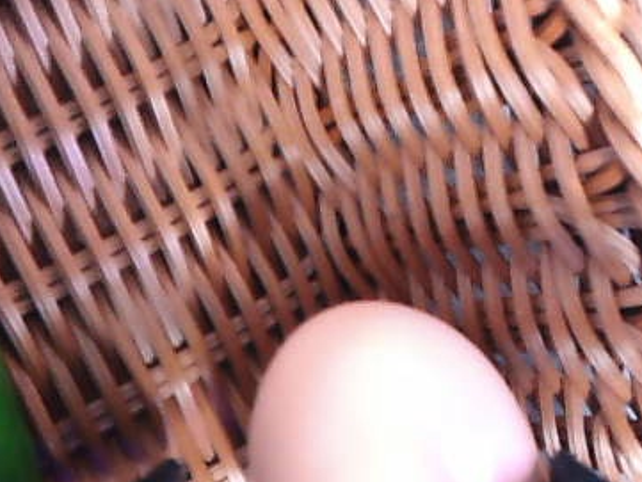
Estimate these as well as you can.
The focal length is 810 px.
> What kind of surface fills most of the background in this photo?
The background is a brown woven wicker surface.
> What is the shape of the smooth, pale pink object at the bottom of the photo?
It has a rounded, oval shape.
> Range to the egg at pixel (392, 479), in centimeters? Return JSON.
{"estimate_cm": 11.0}
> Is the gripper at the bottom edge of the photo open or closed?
Open, with its tips apart
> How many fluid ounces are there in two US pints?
There are 32 US fluid ounces in two US pints.
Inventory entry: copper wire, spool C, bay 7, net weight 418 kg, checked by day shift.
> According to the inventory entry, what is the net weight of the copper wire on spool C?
The net weight of the copper wire on spool C is 418 kg.
